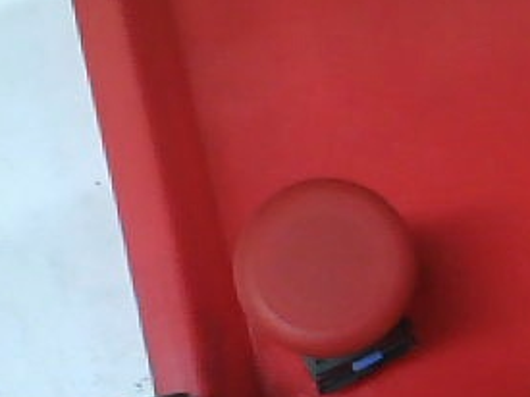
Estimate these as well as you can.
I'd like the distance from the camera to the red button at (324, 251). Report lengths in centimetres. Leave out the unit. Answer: 19.7
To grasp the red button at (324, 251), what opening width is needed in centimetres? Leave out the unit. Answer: 3.7
